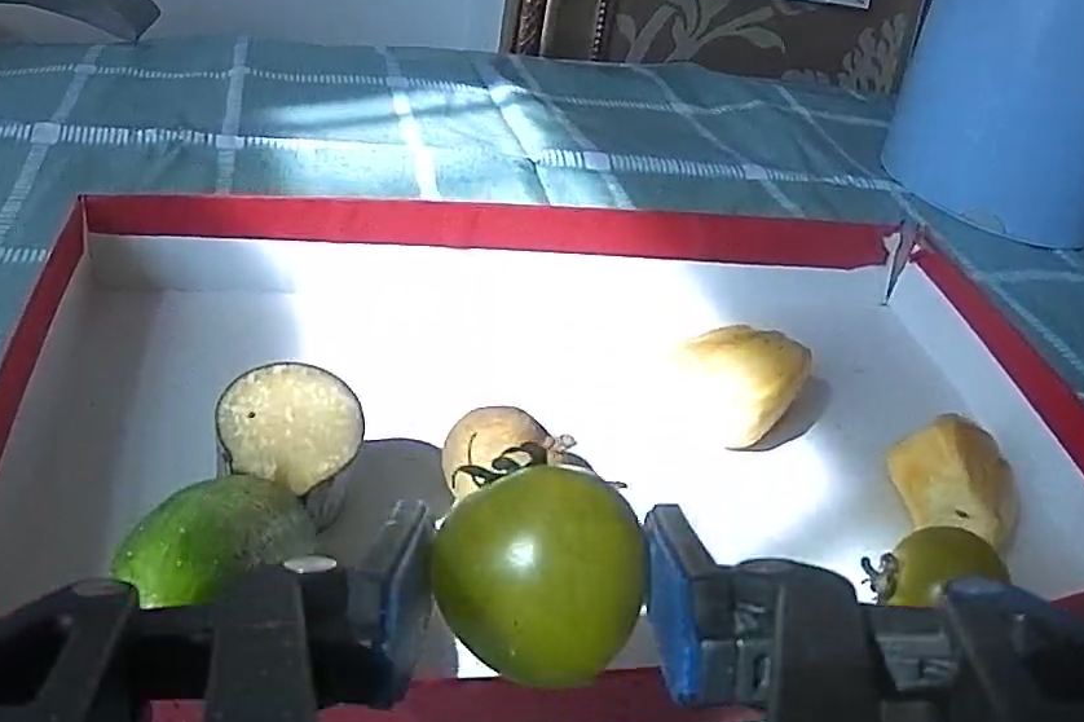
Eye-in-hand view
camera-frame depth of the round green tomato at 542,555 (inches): 5
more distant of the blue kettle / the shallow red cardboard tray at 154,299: blue kettle
